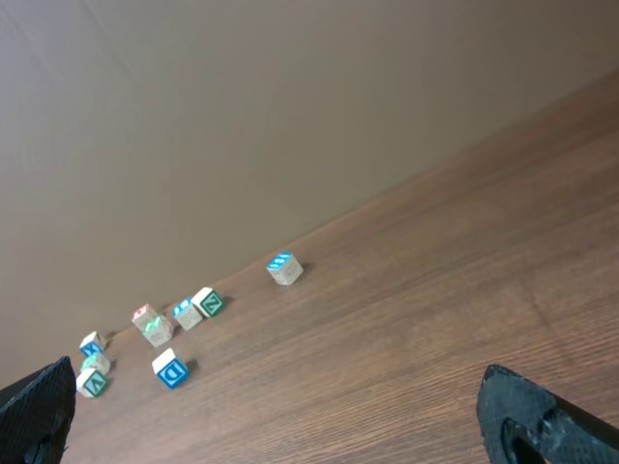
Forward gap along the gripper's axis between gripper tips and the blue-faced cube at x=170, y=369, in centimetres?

The blue-faced cube at x=170, y=369 is 31 centimetres ahead.

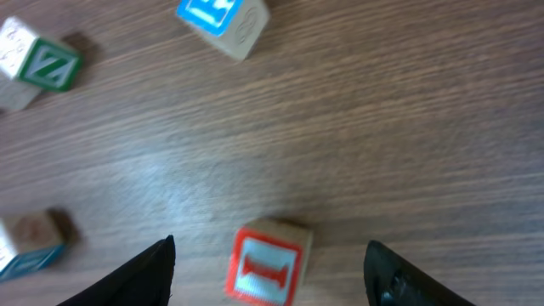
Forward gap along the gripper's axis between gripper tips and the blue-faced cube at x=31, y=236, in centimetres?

The blue-faced cube at x=31, y=236 is 6 centimetres ahead.

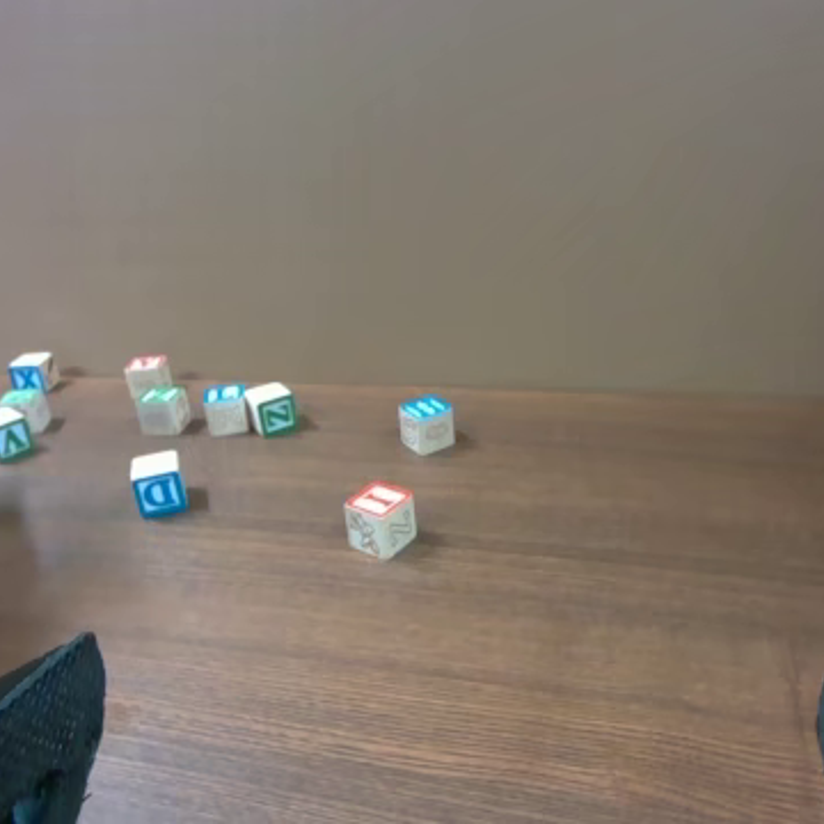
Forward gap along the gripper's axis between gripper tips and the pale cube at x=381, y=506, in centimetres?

The pale cube at x=381, y=506 is 29 centimetres ahead.

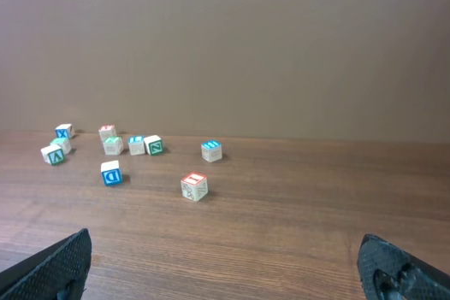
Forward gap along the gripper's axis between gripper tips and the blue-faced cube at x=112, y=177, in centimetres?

The blue-faced cube at x=112, y=177 is 34 centimetres ahead.

